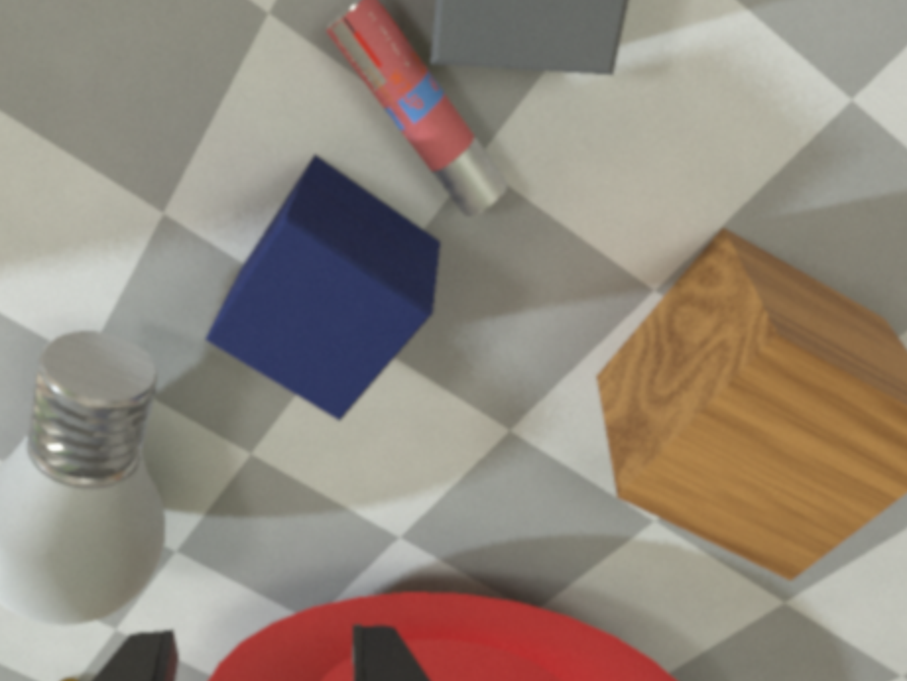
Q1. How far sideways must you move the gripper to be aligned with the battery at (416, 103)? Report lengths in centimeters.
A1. right: 2.6cm

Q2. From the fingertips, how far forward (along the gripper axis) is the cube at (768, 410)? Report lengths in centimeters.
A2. about 4.0cm

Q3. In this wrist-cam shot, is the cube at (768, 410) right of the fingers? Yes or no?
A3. yes

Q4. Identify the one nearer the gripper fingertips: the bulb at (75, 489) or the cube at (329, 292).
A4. the cube

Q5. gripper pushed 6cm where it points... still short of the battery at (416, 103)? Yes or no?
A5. yes

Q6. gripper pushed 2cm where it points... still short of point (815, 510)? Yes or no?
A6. yes

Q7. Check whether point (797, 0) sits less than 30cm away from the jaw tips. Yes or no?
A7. yes

